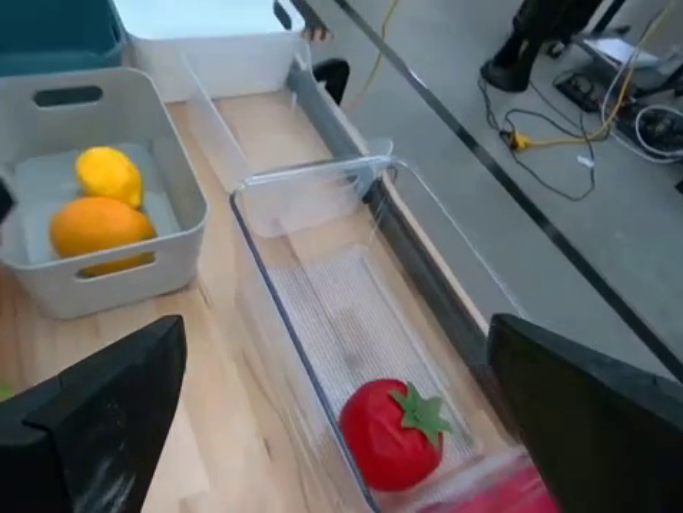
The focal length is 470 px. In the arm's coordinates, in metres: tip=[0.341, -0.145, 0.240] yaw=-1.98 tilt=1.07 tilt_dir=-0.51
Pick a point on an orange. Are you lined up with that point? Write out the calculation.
Orange: pixel (100, 228)
Where the gripper would land if lowered straight down: below the picture
Offset right in the picture ≈ -0.121 m
Offset up in the picture ≈ 0.178 m
Picture right, in the arm's axes = (cos(yaw), sin(yaw)) = (cos(-1.98), sin(-1.98)) = (-0.398, -0.917)
Picture up, in the arm's axes = (-sin(yaw), cos(yaw)) = (0.917, -0.398)
Move = offset right × picture right + offset up × picture up = -0.121 × (-0.398, -0.917) + 0.178 × (0.917, -0.398) = (0.211, 0.040) m
Goal = tip + move = (0.341, -0.145) + (0.211, 0.040) = (0.552, -0.105) m
Distance to move = √(0.211² + 0.040²) = 0.215 m
Lined up (within 0.02 m)? 0.215 ≥ 0.02, so no
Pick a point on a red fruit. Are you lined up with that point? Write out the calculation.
Red fruit: pixel (394, 430)
Where the gripper would land if lowered straight down: below the picture
Offset right in the picture ≈ 0.083 m
Offset up in the picture ≈ 0.045 m
Picture right, in the arm's axes = (cos(yaw), sin(yaw)) = (cos(-1.98), sin(-1.98)) = (-0.398, -0.917)
Picture up, in the arm's axes = (-sin(yaw), cos(yaw)) = (0.917, -0.398)
Move = offset right × picture right + offset up × picture up = 0.083 × (-0.398, -0.917) + 0.045 × (0.917, -0.398) = (0.008, -0.094) m
Goal = tip + move = (0.341, -0.145) + (0.008, -0.094) = (0.349, -0.239) m
Distance to move = √(0.008² + (-0.094)²) = 0.094 m
Lined up (within 0.02 m)? 0.094 ≥ 0.02, so no
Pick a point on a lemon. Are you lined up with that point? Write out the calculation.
Lemon: pixel (108, 175)
Where the gripper would land if lowered straight down: below the picture
Offset right in the picture ≈ -0.133 m
Offset up in the picture ≈ 0.241 m
Picture right, in the arm's axes = (cos(yaw), sin(yaw)) = (cos(-1.98), sin(-1.98)) = (-0.398, -0.917)
Picture up, in the arm's axes = (-sin(yaw), cos(yaw)) = (0.917, -0.398)
Move = offset right × picture right + offset up × picture up = -0.133 × (-0.398, -0.917) + 0.241 × (0.917, -0.398) = (0.274, 0.026) m
Goal = tip + move = (0.341, -0.145) + (0.274, 0.026) = (0.615, -0.119) m
Distance to move = √(0.274² + 0.026²) = 0.275 m
Lined up (within 0.02 m)? 0.275 ≥ 0.02, so no
